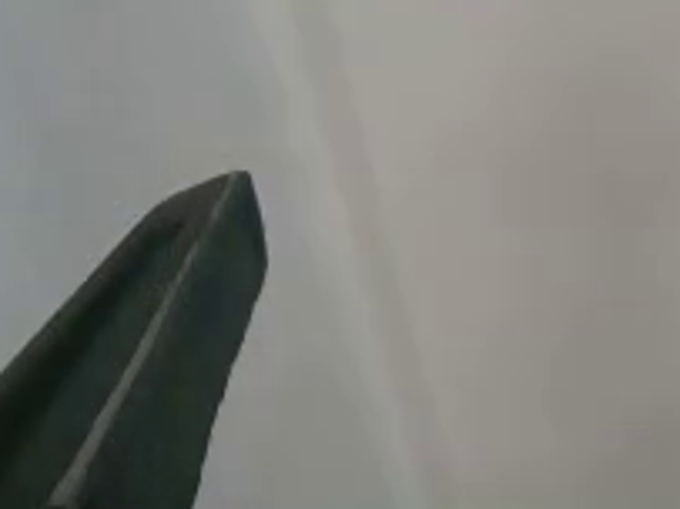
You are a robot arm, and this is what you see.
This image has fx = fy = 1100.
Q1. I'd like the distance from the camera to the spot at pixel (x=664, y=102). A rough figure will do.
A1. 61 cm.

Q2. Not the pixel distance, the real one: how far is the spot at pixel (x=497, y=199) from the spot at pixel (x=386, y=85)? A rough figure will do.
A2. Estimated: 10 cm.

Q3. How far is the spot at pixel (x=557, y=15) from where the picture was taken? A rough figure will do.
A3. Around 60 cm.

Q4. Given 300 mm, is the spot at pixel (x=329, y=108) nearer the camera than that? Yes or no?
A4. No.

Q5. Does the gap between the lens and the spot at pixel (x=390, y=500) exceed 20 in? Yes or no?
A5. Yes.

